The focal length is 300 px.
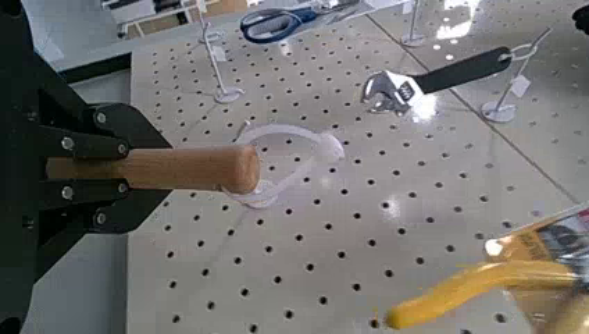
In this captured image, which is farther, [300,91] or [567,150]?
[300,91]

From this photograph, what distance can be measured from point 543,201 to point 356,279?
0.614 feet

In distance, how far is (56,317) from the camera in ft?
0.913

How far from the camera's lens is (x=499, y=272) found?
15.1cm

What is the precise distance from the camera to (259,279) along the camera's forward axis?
0.829 feet

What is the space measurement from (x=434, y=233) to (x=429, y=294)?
127mm

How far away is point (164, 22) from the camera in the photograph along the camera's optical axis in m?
4.280

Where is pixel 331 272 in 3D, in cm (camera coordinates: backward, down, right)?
(-25.0, 8.6, 3.0)

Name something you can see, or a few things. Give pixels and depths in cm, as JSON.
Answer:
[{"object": "pale wooden handle", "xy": [167, 169], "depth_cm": 10.8}]

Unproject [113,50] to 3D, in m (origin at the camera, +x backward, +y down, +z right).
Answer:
(-0.561, -0.223, -0.343)

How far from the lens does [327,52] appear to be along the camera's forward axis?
17.67 inches

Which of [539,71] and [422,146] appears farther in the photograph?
[539,71]

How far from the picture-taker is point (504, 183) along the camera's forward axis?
0.285m

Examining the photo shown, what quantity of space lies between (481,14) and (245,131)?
1.377 feet

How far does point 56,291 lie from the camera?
0.964ft

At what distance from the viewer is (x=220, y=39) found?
0.507 meters

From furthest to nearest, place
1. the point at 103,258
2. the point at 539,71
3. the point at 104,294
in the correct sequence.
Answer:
the point at 539,71, the point at 103,258, the point at 104,294

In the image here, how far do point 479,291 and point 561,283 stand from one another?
0.043m
